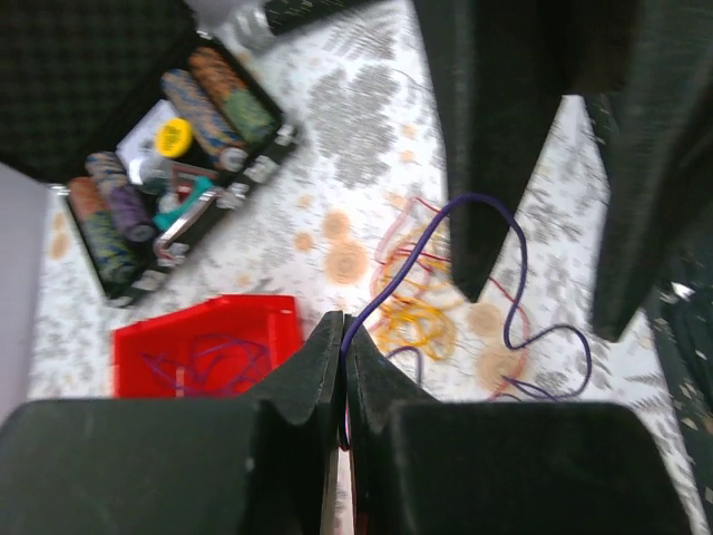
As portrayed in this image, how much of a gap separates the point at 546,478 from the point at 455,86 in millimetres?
100

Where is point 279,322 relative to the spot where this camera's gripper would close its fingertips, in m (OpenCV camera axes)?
(-0.061, 0.028, 0.246)

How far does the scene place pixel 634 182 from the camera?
0.284 feet

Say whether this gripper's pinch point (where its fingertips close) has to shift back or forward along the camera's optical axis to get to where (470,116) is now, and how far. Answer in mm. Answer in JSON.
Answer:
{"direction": "back", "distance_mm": 42}

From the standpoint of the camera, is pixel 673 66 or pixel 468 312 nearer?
pixel 673 66

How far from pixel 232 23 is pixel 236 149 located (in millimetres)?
223

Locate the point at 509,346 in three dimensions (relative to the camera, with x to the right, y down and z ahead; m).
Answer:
(0.131, 0.060, 0.351)

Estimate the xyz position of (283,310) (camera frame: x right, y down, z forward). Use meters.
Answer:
(-0.059, 0.036, 0.401)

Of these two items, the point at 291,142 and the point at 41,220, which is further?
the point at 41,220

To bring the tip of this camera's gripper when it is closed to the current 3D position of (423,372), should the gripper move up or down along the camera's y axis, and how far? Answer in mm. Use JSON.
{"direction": "down", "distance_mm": 69}

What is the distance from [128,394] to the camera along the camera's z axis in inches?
16.56

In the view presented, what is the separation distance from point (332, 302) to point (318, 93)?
242mm

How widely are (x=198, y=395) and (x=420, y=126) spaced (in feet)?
1.173

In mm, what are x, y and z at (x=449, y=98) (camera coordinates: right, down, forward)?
(26, -44, 111)

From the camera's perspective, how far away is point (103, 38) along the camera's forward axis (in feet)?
1.659

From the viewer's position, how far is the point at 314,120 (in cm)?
48.6

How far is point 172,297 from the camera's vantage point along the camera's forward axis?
508 millimetres

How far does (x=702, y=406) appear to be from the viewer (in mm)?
298

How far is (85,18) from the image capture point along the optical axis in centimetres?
48.4

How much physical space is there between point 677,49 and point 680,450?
320mm

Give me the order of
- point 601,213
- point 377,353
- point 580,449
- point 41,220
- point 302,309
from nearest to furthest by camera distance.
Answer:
point 580,449 < point 377,353 < point 601,213 < point 302,309 < point 41,220

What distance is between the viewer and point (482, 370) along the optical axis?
35.7 cm

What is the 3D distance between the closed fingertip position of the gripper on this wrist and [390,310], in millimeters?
252

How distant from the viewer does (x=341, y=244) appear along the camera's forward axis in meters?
0.436

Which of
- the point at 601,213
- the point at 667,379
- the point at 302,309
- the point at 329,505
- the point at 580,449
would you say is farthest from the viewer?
the point at 302,309

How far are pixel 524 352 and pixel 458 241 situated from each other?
10.45 inches

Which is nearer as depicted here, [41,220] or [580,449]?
[580,449]
